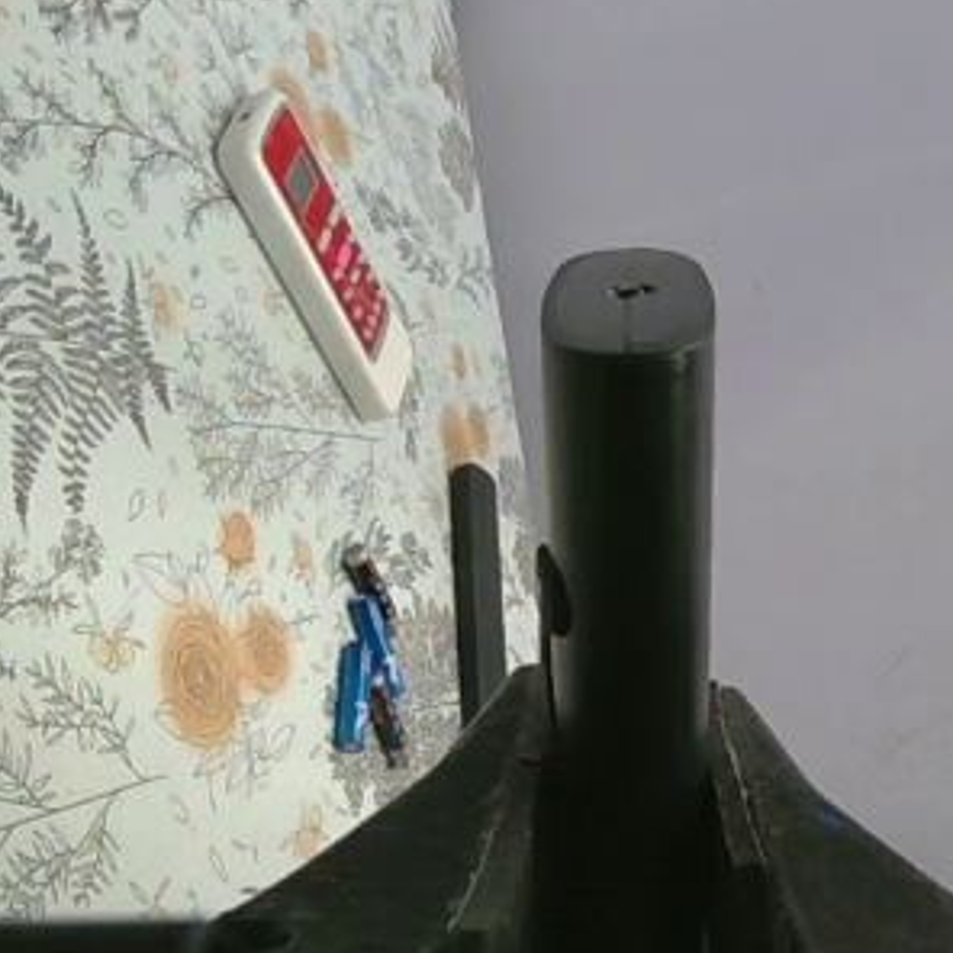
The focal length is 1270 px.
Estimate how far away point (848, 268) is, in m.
0.774
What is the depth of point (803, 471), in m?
0.771
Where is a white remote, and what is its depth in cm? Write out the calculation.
Pixel: (294, 210)
Opposite edges: (238, 107), (399, 408)
Size in pixels = √((399 − 238)² + (408 − 107)²) = 341 px
True size ≈ 13.6 cm
Distance from the camera = focal length × true size ÷ size in pixels = 1270 × 13.6 ÷ 341 = 50.7 cm
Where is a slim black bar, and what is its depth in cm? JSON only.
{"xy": [622, 313], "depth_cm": 9.2}
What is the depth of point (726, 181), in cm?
79.3
